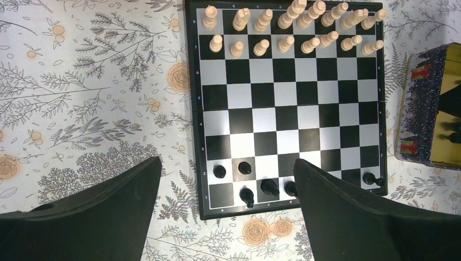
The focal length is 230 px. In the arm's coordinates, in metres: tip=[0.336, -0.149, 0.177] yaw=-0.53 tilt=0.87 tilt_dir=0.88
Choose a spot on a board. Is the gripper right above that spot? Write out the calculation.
Board: at (287, 106)
Going straight down, the gripper lands at: (208, 145)
Gap right in the image ≈ 0.105 m
Gap up in the image ≈ 0.051 m
Image right, in the arm's axes = (cos(yaw), sin(yaw)) = (cos(-0.53), sin(-0.53)) = (0.863, -0.506)
Image up, in the arm's axes = (-sin(yaw), cos(yaw)) = (0.506, 0.863)
Move = gap right · image right + gap up · image up = 0.105 · (0.863, -0.506) + 0.051 · (0.506, 0.863) = (0.116, -0.009) m
Target = tip + move = (0.336, -0.149) + (0.116, -0.009) = (0.452, -0.158) m
Distance to move = √(0.116² + (-0.009)²) = 0.116 m
Lined up (within 0.02 m)? 0.116 ≥ 0.02, so no
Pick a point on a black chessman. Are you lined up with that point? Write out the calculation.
Black chessman: at (370, 179)
Going straight down, the gripper lands at: (208, 145)
Gap right in the image ≈ 0.232 m
Gap up in the image ≈ -0.052 m
Image right, in the arm's axes = (cos(yaw), sin(yaw)) = (cos(-0.53), sin(-0.53)) = (0.863, -0.506)
Image up, in the arm's axes = (-sin(yaw), cos(yaw)) = (0.506, 0.863)
Move = gap right · image right + gap up · image up = 0.232 · (0.863, -0.506) + (-0.052) · (0.506, 0.863) = (0.174, -0.162) m
Target = tip + move = (0.336, -0.149) + (0.174, -0.162) = (0.510, -0.311) m
Distance to move = √(0.174² + (-0.162)²) = 0.238 m
Lined up (within 0.02 m)? 0.238 ≥ 0.02, so no
